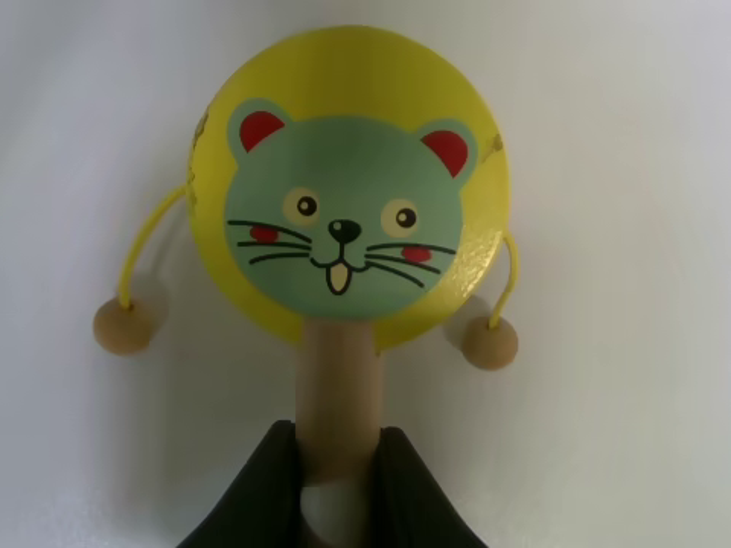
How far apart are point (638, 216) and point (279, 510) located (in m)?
0.110

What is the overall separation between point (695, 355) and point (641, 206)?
3.9 cm

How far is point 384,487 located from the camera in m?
0.076

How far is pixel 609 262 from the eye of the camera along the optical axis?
0.412ft

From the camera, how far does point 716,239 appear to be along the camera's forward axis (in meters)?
0.129

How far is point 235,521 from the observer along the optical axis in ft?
0.212

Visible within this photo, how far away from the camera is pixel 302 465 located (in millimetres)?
84

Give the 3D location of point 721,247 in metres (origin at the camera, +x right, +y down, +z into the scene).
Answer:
(0.089, -0.007, 0.129)

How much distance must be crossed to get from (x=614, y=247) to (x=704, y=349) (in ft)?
0.110

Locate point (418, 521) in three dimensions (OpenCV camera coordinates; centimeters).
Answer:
(0.7, 3.4, 6.7)

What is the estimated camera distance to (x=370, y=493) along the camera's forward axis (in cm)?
8.4

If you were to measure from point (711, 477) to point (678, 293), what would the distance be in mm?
44

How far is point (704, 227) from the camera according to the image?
129 millimetres

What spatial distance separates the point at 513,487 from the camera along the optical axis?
119 millimetres
